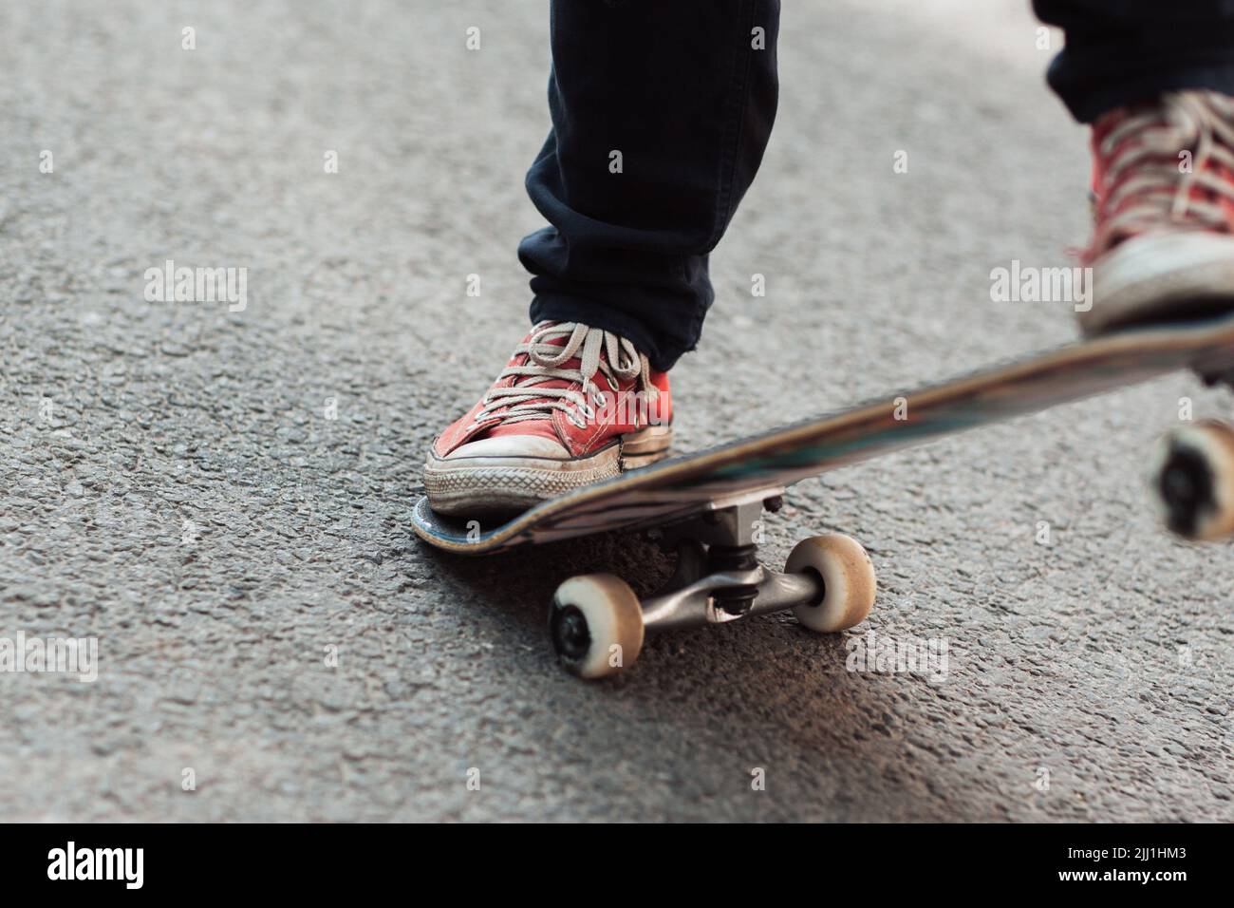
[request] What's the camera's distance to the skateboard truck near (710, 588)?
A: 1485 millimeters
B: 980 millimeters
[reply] B
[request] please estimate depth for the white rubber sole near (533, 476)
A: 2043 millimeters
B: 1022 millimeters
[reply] B
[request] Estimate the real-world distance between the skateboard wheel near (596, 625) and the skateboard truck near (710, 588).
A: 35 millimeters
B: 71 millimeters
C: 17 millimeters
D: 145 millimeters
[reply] B
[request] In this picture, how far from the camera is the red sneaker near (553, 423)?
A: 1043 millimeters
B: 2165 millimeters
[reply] A
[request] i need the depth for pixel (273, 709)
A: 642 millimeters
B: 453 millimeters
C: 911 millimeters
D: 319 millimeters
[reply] C
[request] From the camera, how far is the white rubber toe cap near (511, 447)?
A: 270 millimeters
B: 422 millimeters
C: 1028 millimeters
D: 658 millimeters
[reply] C
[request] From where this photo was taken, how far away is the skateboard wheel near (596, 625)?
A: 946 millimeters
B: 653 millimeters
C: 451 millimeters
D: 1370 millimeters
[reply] A
